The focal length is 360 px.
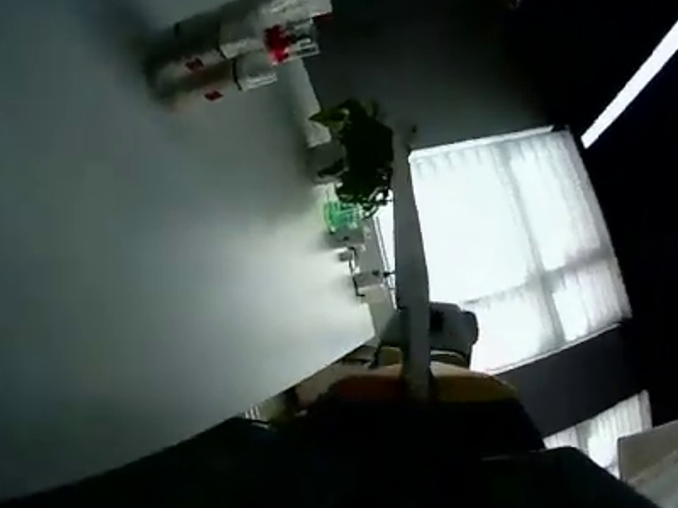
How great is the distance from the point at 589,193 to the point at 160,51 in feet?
9.99

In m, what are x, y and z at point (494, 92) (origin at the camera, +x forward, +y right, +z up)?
(2.542, 1.257, 1.338)

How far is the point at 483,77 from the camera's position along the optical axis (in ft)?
8.43

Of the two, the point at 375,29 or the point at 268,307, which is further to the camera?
the point at 375,29

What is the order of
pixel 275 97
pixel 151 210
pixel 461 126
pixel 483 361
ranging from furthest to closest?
pixel 461 126, pixel 483 361, pixel 275 97, pixel 151 210

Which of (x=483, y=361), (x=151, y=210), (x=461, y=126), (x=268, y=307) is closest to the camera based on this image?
(x=151, y=210)

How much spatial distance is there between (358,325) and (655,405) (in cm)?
283.5

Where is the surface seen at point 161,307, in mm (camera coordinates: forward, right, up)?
(269, -148, -47)

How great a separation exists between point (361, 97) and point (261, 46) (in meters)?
2.60

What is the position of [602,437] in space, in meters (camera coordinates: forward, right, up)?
(1.977, 1.924, -1.572)

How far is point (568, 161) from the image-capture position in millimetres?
2439

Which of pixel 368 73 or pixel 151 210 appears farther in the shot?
pixel 368 73

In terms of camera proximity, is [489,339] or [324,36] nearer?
[489,339]

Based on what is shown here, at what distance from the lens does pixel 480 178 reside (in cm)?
253.2

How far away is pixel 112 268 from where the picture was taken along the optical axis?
0.22m

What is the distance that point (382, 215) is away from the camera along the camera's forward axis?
2588mm

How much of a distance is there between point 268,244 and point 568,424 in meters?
2.63

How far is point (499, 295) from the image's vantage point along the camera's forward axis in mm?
2369

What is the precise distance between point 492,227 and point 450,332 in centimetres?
242.2

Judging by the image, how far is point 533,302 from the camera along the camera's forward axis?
2314 mm

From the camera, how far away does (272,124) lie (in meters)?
0.73

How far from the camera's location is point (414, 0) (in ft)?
8.97

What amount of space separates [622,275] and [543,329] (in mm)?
848
